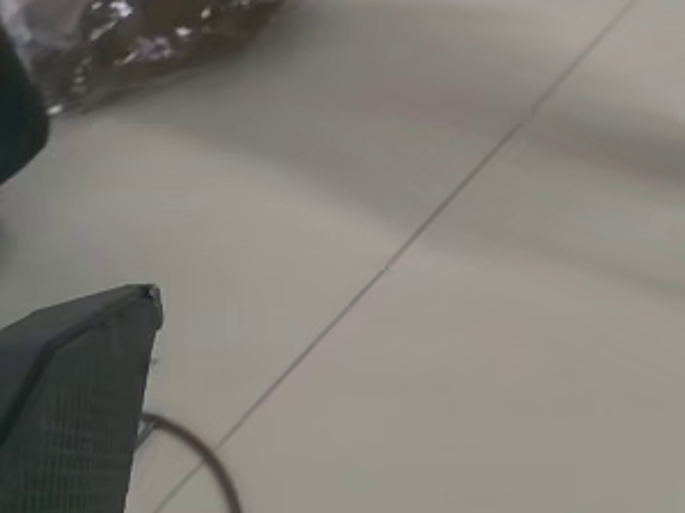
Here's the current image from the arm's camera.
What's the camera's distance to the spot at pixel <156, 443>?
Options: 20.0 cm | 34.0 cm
34.0 cm
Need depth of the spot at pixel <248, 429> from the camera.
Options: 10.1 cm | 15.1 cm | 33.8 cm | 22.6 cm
33.8 cm
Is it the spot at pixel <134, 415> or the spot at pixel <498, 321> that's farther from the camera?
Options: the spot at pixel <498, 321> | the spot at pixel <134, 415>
the spot at pixel <498, 321>
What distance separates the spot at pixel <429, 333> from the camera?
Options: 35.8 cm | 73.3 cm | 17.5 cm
35.8 cm
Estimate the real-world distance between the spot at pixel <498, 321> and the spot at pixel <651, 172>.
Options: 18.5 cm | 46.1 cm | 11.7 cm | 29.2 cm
11.7 cm
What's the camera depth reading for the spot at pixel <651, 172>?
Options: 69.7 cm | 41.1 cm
41.1 cm
